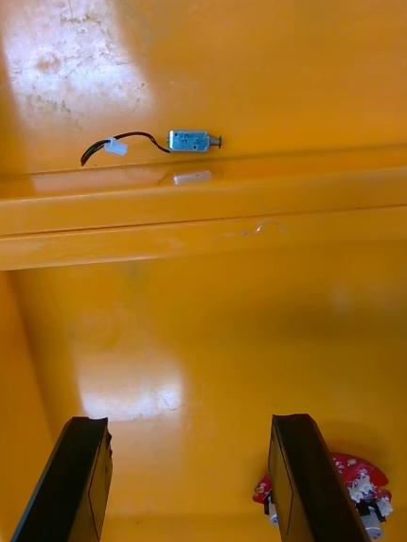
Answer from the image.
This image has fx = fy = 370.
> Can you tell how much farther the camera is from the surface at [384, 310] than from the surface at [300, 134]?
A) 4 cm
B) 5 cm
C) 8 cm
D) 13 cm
A)
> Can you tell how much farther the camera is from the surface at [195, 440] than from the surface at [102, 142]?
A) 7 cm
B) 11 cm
A)
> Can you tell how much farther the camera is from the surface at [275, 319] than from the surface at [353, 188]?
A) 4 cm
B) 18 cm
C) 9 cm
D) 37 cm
C)
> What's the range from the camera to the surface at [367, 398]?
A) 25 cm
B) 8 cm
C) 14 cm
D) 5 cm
A)
